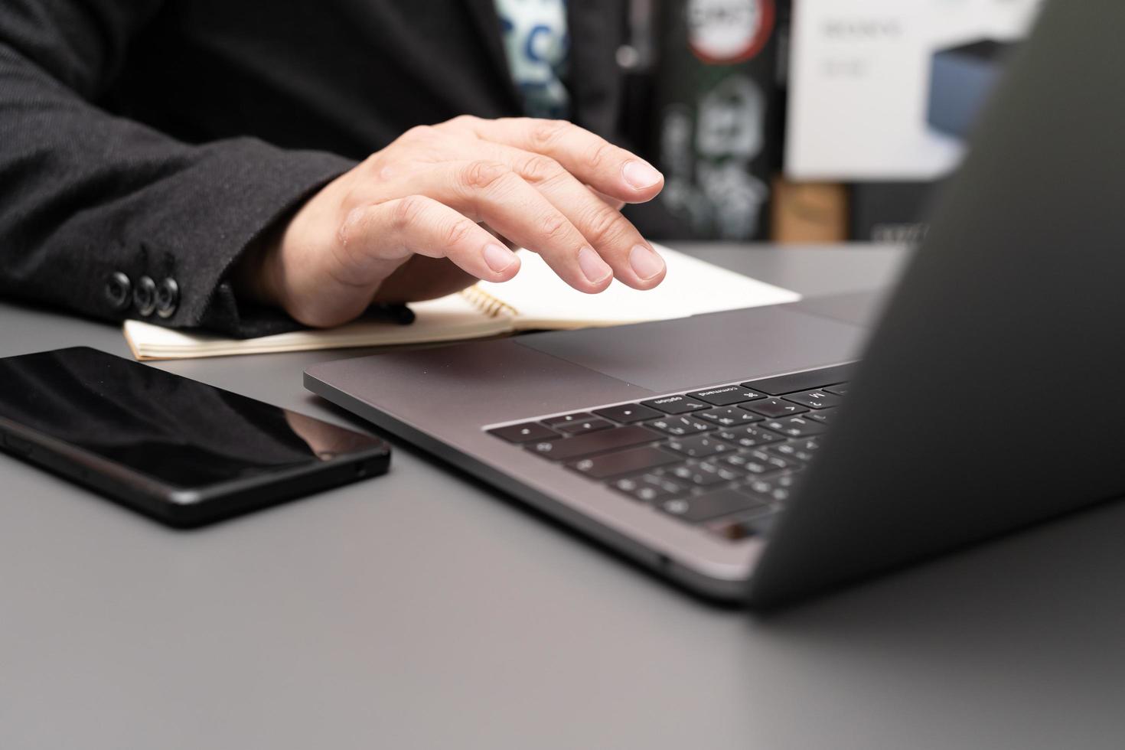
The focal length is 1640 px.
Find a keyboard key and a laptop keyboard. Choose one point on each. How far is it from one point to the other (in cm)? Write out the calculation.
Keyboard key: pixel (593, 443), depth ≈ 47.4 cm
Laptop keyboard: pixel (700, 447), depth ≈ 46.9 cm
Difference in the image plane ≈ 3.1 cm
Depth difference = 47.4 - 46.9 = 0.5 cm
Distance = √(difference in the image plane² + depth difference²) = √(3.1² + 0.5²) = 3.1 cm
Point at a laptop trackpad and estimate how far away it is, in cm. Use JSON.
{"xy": [704, 345], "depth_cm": 59.3}
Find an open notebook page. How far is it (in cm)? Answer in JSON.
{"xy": [344, 335], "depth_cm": 63.7}
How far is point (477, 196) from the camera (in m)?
0.574
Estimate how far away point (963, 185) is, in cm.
36.1
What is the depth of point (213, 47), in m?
0.896
